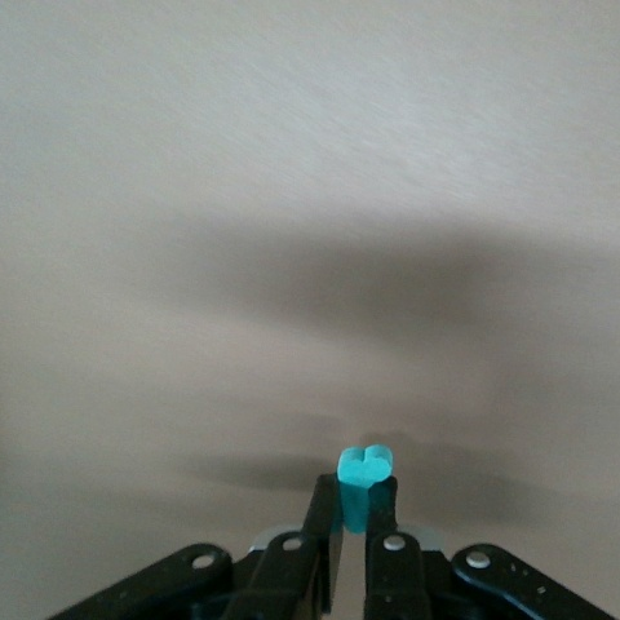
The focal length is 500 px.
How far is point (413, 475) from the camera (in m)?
0.18
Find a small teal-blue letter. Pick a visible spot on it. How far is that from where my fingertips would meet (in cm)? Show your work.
Where the fingertips would meet: at (354, 504), depth ~ 16.4 cm
Small teal-blue letter: at (364, 479), depth ~ 14.8 cm
Forward = object depth - fingertip depth = 14.8 - 16.4 = -1.6 cm
Right of the fingertips ~ 0.4 cm
Down from the fingertips ~ -1.4 cm
Distance = sqrt(forward**2 + right**2 + down**2) = sqrt((-1.6)**2 + 0.4**2 + (-1.4)**2) = 2.2 cm
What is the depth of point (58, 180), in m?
0.16
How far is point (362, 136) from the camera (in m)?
0.15
